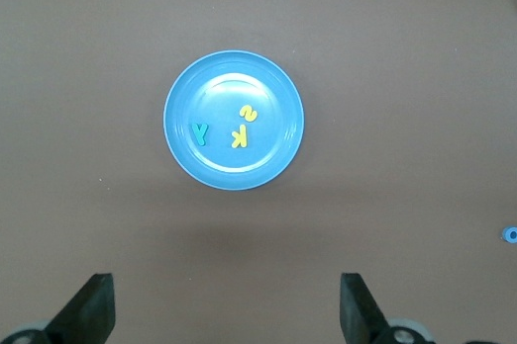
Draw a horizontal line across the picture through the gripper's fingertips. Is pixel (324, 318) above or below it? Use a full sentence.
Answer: Pixel (324, 318) appears below the gripper's fingertips in the picture.
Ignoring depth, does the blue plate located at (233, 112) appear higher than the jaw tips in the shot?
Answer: Yes.
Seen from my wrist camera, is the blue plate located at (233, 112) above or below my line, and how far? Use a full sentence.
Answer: Viewed through the wrist-mounted camera, the blue plate located at (233, 112) is displaced vertically from the gripper's boresight by 6.3 cm up.
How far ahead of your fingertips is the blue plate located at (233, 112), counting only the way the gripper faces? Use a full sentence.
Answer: Along the tool axis, the blue plate located at (233, 112) sits beyond the tool tip by 39.9 cm.
